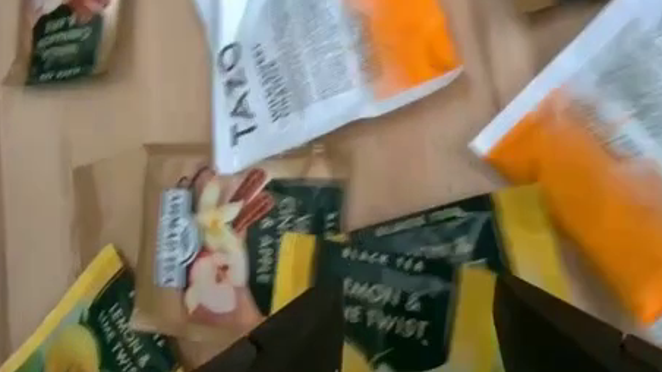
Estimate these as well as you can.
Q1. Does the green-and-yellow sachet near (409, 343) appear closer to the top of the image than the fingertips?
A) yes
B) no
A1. B

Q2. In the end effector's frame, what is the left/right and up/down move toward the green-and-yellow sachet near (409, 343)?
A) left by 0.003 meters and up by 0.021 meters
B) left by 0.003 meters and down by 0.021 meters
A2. B

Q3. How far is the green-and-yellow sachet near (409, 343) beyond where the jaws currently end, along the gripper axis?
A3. 0.010 meters.

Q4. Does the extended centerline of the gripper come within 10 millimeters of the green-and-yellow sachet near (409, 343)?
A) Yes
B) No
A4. B

